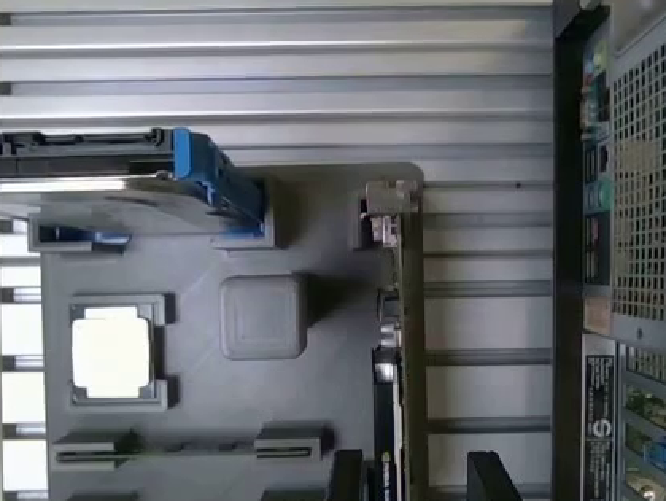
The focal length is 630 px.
larger camera distance the gpu located at [388, 414] or the point at [70, 29]	the point at [70, 29]
Euclidean distance the point at [329, 21] to the point at [412, 142]	8.4 cm
measured depth of the point at [329, 21]	36.7 cm
Euclidean distance the gpu located at [388, 414] to the point at [474, 78]	19.8 cm
the point at [366, 245] observed depth	32.7 cm
